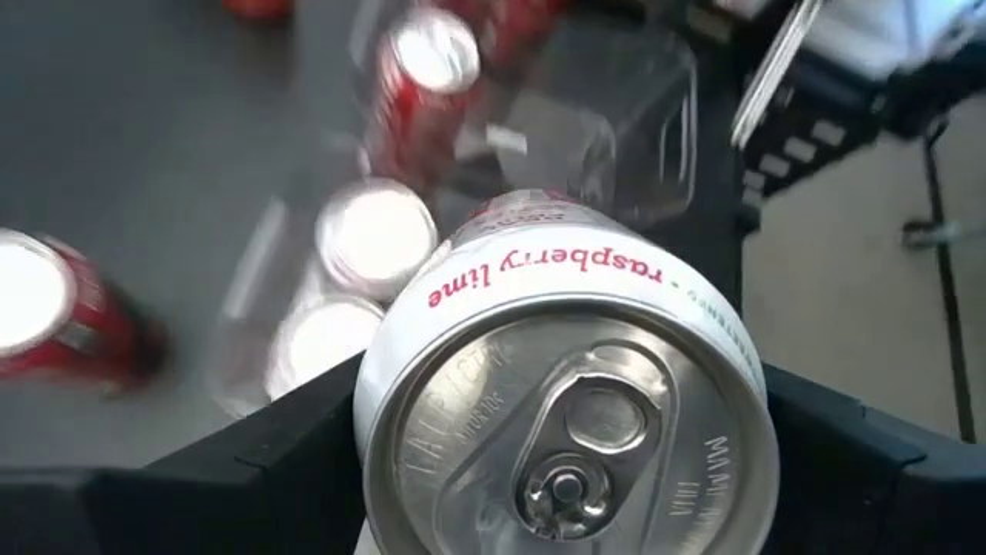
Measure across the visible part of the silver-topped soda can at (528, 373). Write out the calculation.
Actual size ≈ 6.0 cm
Opposite edges: (361, 373), (761, 373)
Size in pixels = 761 - 361 = 400 px
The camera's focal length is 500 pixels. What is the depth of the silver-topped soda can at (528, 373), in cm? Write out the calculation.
Depth = focal length * actual size / size in pixels = 500 * 6.0 / 400 = 7.5 cm
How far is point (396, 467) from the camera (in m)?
0.075
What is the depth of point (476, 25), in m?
0.458
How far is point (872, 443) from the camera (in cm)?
6.2
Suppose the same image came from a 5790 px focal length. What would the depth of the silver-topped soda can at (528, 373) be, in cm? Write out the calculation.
Depth = focal length * actual size / size in pixels = 5790 * 6.0 / 400 = 86.8 cm
